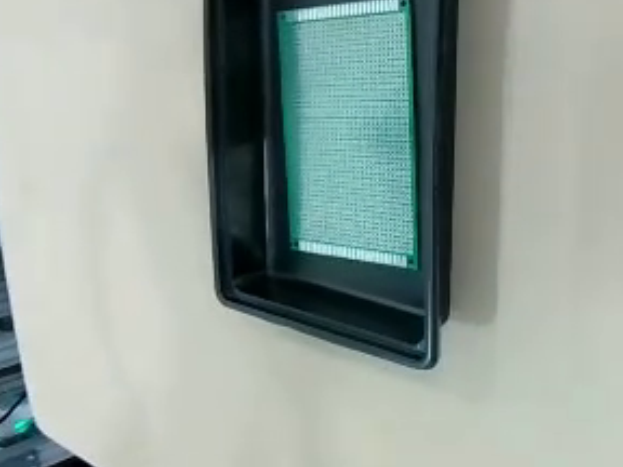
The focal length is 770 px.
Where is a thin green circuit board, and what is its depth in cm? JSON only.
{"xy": [345, 52], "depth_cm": 33.9}
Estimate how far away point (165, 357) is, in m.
0.498
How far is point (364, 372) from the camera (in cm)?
38.5
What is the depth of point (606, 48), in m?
0.265
